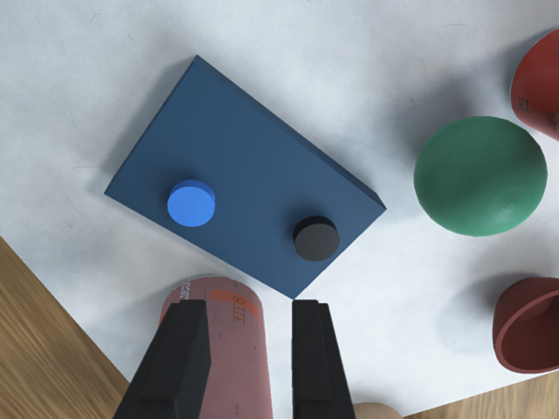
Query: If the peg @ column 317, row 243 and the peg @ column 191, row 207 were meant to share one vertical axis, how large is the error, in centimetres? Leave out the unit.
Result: 6.9
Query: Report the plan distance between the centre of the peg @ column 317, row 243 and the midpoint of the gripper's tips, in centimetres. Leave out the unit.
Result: 5.1
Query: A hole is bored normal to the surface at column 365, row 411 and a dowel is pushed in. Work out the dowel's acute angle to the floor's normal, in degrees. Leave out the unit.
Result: 75
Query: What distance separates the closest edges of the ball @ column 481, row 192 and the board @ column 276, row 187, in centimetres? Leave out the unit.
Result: 1.7
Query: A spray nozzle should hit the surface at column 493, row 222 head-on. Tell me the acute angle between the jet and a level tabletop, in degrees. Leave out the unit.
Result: 68
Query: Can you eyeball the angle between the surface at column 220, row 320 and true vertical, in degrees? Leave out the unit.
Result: 0
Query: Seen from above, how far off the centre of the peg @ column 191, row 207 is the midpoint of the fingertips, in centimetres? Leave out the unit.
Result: 2.7
